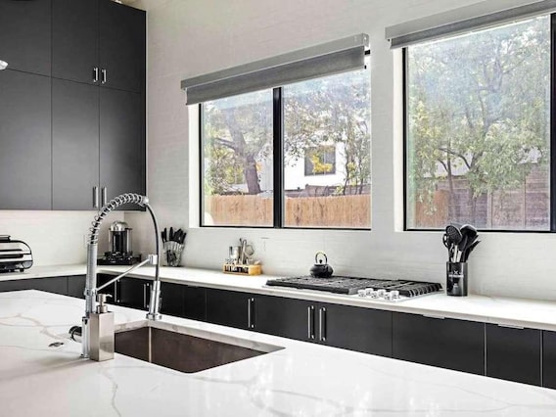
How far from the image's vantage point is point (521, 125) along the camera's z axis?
3.02 metres

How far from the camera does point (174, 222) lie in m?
4.80

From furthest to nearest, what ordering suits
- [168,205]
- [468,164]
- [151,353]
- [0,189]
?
[168,205], [0,189], [468,164], [151,353]

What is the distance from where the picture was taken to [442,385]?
4.55 ft

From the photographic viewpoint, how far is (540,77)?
2.97 metres

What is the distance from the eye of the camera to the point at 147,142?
5051 mm

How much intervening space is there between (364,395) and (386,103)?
244 centimetres

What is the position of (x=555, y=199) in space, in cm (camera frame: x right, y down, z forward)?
(139, -5, 290)

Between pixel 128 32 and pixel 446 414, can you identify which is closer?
pixel 446 414

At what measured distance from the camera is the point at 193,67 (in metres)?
4.66

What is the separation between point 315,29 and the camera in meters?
3.80

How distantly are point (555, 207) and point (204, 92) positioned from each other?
271 cm

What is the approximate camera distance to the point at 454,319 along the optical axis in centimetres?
250

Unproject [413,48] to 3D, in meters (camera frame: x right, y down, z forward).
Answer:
(0.81, -0.96, 3.44)

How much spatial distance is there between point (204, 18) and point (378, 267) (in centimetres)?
250

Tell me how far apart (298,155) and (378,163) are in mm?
733

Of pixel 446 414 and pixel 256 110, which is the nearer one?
pixel 446 414

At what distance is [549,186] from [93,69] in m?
3.46

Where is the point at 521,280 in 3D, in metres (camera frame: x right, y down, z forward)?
(1.23, 0.36, 2.93)

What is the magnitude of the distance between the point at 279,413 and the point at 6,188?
11.7 ft

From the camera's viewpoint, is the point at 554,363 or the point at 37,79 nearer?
the point at 554,363

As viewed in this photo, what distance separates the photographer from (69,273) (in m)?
4.20

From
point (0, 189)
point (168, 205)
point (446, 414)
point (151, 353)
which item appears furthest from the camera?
point (168, 205)
